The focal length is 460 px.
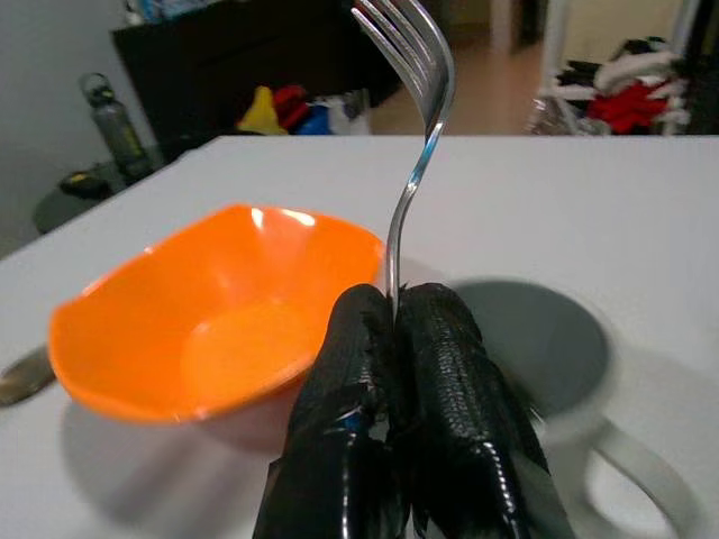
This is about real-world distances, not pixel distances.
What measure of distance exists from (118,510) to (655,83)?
1.594m

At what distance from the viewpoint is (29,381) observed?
11.96 inches

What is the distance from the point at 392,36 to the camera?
109 mm

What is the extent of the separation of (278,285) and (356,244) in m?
0.078

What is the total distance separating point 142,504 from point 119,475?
0.088 feet

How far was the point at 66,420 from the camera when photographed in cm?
28.3

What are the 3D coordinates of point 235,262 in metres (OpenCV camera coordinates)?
(-0.095, -0.003, 0.339)

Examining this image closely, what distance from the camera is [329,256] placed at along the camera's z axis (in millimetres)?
309

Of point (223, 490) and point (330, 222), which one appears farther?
point (330, 222)

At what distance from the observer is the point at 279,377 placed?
203 mm

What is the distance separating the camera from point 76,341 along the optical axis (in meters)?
0.254

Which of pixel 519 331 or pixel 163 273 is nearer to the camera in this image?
pixel 519 331

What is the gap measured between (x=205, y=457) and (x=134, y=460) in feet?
0.138

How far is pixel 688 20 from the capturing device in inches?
52.53

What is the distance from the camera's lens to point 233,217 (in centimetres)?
34.2

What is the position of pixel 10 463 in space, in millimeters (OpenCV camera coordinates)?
(-205, 114, 264)

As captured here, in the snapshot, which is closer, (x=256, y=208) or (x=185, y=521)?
(x=185, y=521)

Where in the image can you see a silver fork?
(419, 168)
